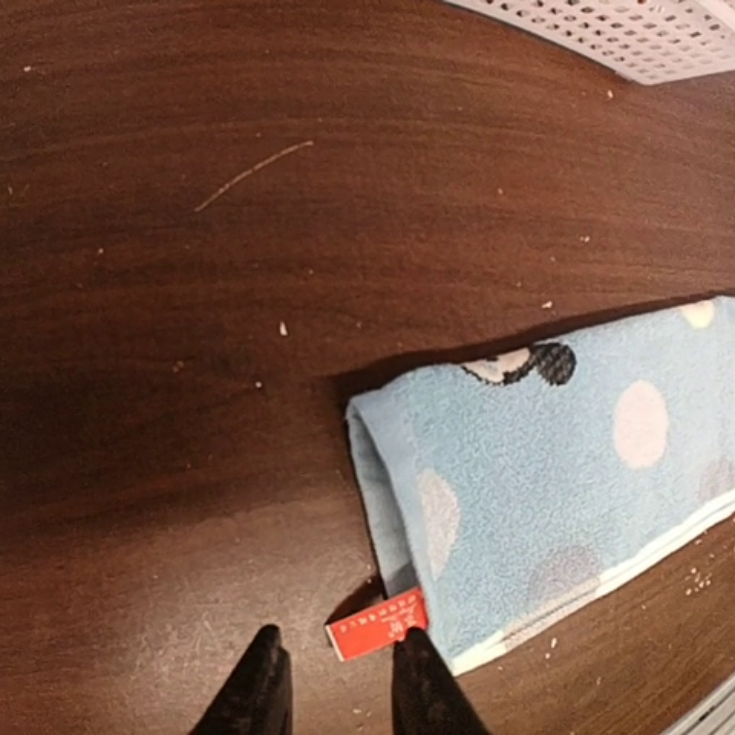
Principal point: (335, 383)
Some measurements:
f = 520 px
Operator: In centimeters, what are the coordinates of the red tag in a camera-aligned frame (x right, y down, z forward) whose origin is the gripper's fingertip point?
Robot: [1.2, 4.0, 8.5]
